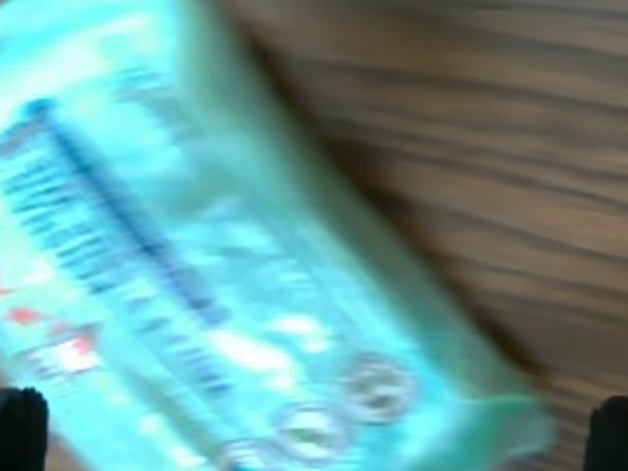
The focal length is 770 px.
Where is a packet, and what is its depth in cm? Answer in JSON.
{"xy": [95, 191], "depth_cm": 12.7}
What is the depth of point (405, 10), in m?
0.14
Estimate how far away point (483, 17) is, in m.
0.14
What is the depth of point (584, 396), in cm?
15.0
